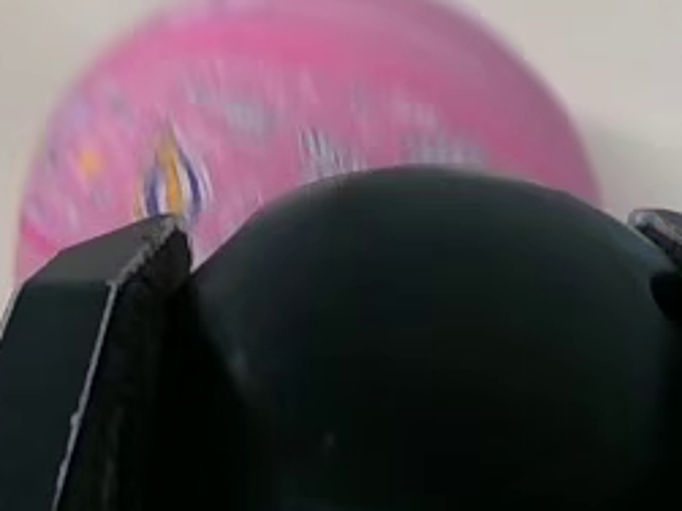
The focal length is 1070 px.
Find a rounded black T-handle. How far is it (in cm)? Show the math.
Position in the image: (430, 381)
Edges: (162, 430), (680, 455)
Apparent span = sqrt((680 - 162)^2 + (455 - 430)^2) = 519 px
True span: about 3.8 cm
Depth = focal length * true span / apparent span = 1070 * 3.8 / 519 = 7.8 cm
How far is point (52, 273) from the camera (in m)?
0.08
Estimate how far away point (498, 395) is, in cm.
7.3
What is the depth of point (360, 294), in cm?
7.9
